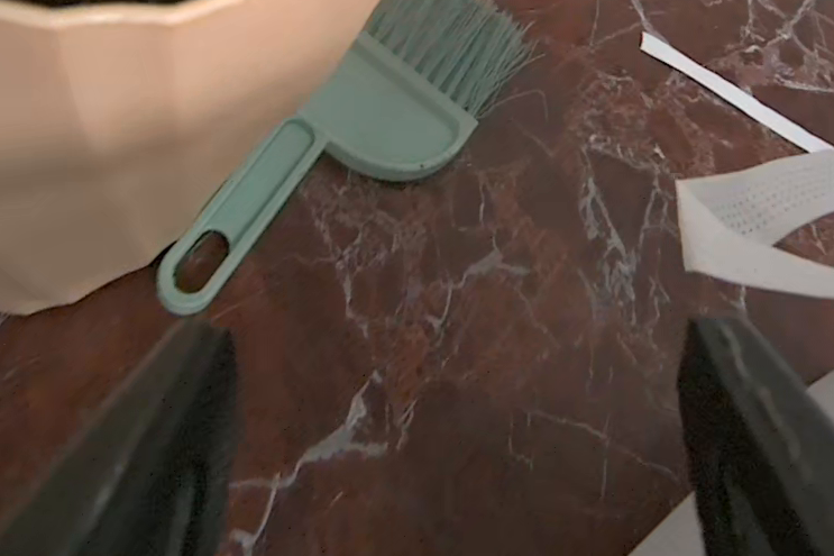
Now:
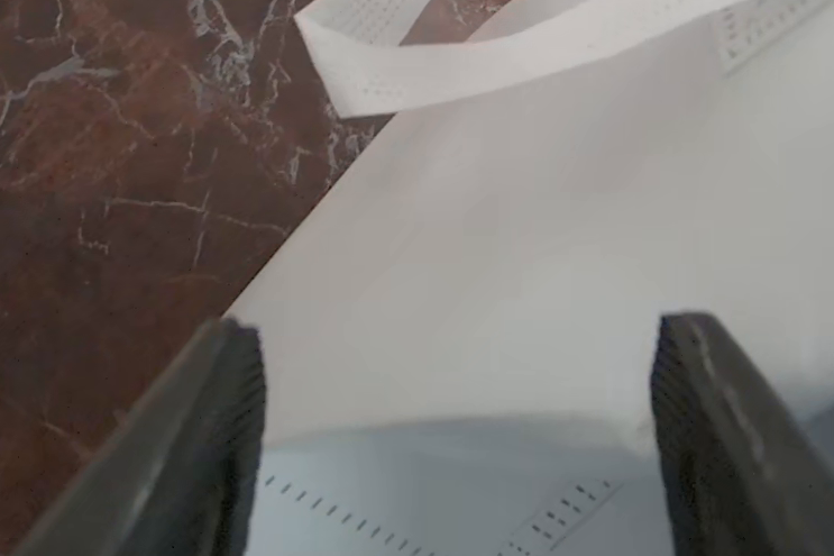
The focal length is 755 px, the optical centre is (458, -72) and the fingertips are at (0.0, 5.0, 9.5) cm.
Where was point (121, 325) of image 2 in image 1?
[547, 551]
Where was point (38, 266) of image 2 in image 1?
[481, 472]
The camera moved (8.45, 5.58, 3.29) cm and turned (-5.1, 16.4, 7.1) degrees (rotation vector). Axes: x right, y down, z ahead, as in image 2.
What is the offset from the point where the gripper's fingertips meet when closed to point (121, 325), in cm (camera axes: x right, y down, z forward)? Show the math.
Same point in image 1: (547, 551)
Lens distortion: small
Corrected for the turn = (547, 551) rotated by (5.1, -16.4, -7.1) degrees = (399, 441)
Parallax in x = 399 - 121 = 278 px
Pixels from centre = 399 - 458 = -59 px
Depth = (focal length × move right - pixels from centre × move ahead) / parallax = (755 × 8.45 - (-59) × 3.29) / 278 = (6379.75 - (-194.11)) / 278 = 6573.86 / 278 = 23.6 cm
Right of the camera ≈ -10.5 cm
Down from the camera ≈ 11.6 cm
Offset = (right, down, depth) - fingertips = (-10.5, 11.6, 23.6) - (0.0, 5.0, 9.5) = (-10.5, 6.6, 14.1) cm
Between the fingers? no
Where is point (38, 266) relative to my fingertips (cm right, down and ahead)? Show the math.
Same point in image 1: (481, 472)
Lens distortion: small
Corrected for the turn = (481, 472) rotated by (5.1, -16.4, -7.1) degrees = (328, 392)
Parallax in x = 328 - 38 = 290 px
Pixels from centre = 328 - 458 = -130 px
Depth = (focal length × move right - pixels from centre × move ahead) / parallax = (755 × 8.45 - (-130) × 3.29) / 290 = (6379.75 - (-427.7)) / 290 = 6807.45 / 290 = 23.5 cm
Right of the camera ≈ -13.1 cm
Down from the camera ≈ 9.9 cm
Offset = (right, down, depth) - fingertips = (-13.1, 9.9, 23.5) - (0.0, 5.0, 9.5) = (-13.1, 4.9, 14.0) cm
Between the fingers? no
